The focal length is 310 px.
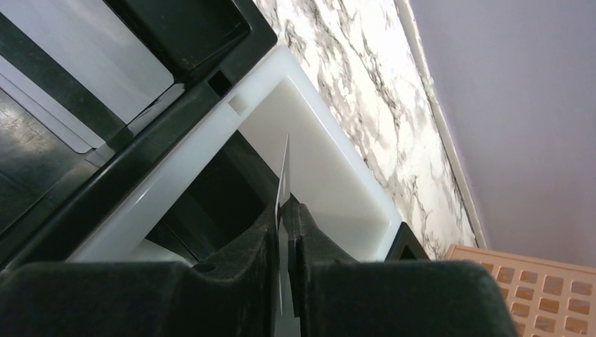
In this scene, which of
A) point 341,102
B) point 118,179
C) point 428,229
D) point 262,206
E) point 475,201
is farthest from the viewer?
point 475,201

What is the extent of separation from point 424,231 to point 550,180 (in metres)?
0.177

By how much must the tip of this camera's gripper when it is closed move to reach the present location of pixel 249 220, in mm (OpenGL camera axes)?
(-24, -12, -36)

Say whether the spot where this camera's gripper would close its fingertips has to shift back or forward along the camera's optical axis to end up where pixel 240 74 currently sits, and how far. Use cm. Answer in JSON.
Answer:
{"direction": "back", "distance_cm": 3.9}

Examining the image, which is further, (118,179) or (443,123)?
(443,123)

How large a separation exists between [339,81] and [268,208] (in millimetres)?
164

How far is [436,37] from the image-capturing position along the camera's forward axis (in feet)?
1.159

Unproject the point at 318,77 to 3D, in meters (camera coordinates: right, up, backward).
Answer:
(0.015, 0.075, -0.244)

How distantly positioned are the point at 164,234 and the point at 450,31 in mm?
357

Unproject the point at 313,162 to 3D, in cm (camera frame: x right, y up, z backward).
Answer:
(0.7, 0.4, -16.1)

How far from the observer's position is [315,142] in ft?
0.473

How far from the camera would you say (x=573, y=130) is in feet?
1.065

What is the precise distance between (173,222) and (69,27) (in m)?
0.101

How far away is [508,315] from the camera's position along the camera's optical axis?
1.21 inches

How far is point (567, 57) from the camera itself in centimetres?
29.1

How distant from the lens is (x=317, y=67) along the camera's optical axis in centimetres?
24.3

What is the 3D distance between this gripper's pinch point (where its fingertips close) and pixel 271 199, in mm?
47

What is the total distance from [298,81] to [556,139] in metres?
0.360

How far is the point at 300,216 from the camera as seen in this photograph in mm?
120

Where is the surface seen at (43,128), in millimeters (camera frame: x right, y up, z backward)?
(-112, 18, -131)

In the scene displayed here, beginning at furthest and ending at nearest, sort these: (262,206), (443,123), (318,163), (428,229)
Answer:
1. (443,123)
2. (428,229)
3. (262,206)
4. (318,163)

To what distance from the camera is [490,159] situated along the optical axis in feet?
1.326

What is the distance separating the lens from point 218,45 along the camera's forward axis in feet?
0.423

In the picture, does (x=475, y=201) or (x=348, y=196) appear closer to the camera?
(x=348, y=196)

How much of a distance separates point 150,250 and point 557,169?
43.6 centimetres

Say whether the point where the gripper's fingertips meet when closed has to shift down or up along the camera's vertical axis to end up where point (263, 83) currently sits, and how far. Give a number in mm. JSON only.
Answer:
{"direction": "up", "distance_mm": 51}

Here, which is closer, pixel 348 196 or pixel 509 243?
pixel 348 196
